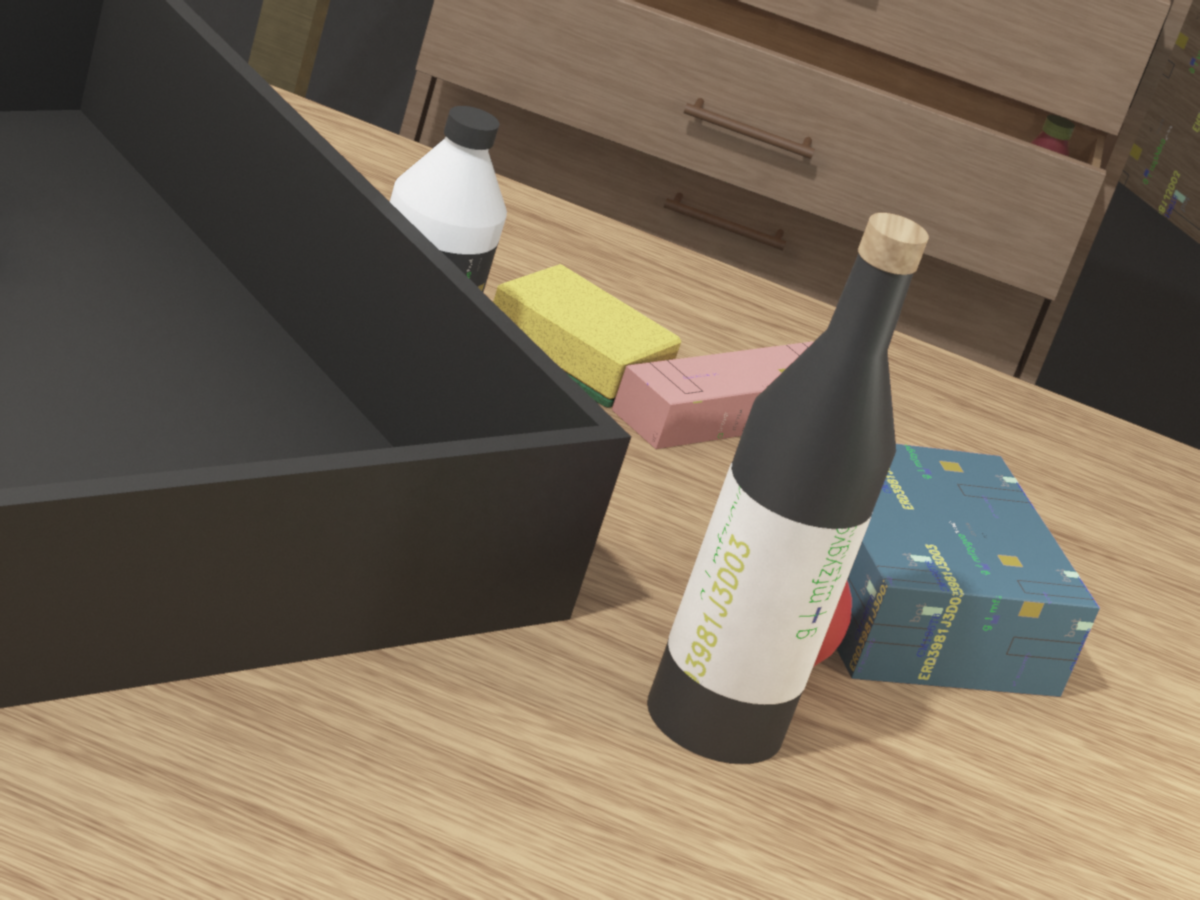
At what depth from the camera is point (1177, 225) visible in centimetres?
461.2

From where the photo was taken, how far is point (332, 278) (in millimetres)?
1737

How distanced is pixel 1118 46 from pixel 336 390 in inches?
53.05

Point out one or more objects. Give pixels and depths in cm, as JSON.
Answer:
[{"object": "box", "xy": [962, 582], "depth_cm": 162.7}, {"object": "bottle", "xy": [789, 521], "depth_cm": 145.4}]

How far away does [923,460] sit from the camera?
1.740 metres

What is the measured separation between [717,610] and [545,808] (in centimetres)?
13.6

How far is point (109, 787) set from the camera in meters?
1.366

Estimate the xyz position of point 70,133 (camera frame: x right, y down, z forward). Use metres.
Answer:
(-0.349, -0.209, 1.930)

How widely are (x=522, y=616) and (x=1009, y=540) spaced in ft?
0.985

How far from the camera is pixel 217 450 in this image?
5.389 ft

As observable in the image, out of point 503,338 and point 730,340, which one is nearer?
point 503,338

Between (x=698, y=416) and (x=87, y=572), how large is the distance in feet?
1.730

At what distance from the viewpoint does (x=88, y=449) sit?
5.267ft

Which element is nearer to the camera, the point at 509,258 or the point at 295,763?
the point at 295,763

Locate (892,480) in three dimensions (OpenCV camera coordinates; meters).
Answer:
(0.171, 0.018, 1.707)

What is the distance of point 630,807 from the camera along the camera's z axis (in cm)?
146.9

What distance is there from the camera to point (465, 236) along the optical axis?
1.700 meters
